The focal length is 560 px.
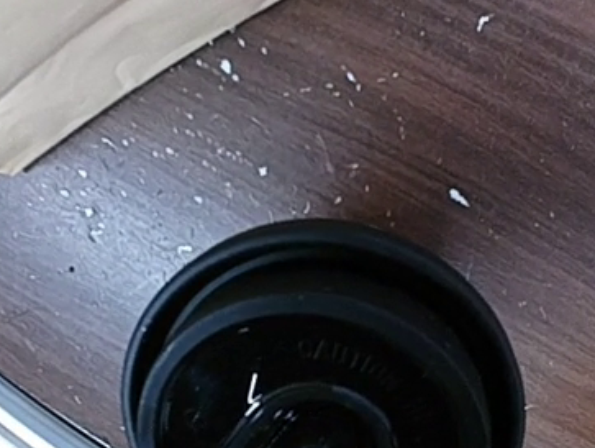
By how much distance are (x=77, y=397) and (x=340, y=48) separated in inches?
7.82

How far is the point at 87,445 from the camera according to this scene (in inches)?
9.87

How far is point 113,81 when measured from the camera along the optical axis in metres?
0.20

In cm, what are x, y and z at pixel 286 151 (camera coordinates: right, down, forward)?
(-0.4, -2.8, 21.5)

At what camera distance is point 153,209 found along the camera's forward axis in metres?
0.23

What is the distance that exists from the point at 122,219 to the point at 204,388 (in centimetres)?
13.8

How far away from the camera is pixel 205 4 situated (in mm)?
177

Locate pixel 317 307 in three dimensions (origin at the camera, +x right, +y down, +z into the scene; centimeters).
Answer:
(0.4, 1.5, 10.1)

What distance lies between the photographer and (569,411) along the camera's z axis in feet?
0.69

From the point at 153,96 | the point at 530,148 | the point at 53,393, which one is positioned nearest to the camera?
the point at 530,148

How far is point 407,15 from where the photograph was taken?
0.20 metres

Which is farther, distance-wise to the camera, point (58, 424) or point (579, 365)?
point (58, 424)

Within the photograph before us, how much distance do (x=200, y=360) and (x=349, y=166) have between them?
12.2 cm

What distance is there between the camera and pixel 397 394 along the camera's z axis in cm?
10.2

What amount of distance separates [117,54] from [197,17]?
0.101ft

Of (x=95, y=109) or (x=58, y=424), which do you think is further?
(x=58, y=424)

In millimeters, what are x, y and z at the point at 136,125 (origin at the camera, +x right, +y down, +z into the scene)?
(-67, -41, 224)

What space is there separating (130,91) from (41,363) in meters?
0.14

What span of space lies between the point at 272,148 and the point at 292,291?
11.9 cm

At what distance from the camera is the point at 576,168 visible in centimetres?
19.7

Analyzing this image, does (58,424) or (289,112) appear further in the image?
(58,424)

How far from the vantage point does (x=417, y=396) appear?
101 mm

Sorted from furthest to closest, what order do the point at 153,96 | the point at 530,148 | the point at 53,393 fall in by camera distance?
the point at 53,393 → the point at 153,96 → the point at 530,148
